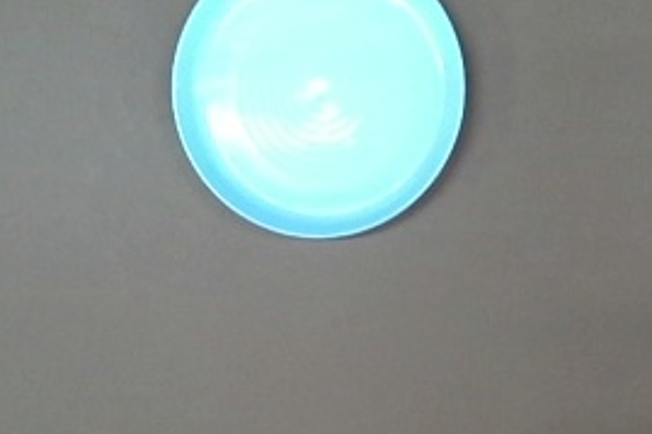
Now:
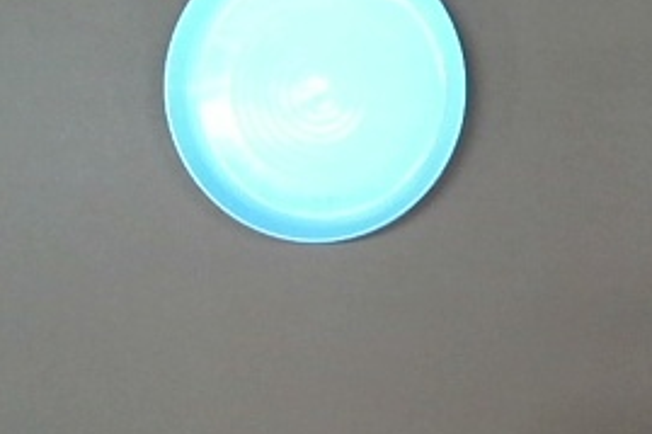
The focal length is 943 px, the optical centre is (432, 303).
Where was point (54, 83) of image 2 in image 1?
[65, 85]
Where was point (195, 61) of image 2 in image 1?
[202, 63]
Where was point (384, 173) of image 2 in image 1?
[385, 171]
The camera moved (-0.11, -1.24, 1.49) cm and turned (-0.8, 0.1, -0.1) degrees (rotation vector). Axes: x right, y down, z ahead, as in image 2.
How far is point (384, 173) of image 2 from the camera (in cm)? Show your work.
In image 1: (385, 171)
Lens distortion: small
Corrected for the turn = (385, 171) rotated by (0.8, -0.1, 0.1) degrees = (383, 157)
Disparity in y = 157 - 173 = -16 px
Pixels from centre = 157 - 303 = -146 px
Depth = (focal length * move down - pixels from centre * move ahead) / disparity = (943 * (-1.24) - (-146) * 1.49) / (-16) = (-1169.32 - (-217.54)) / (-16) = -951.78 / (-16) = 59.5 cm
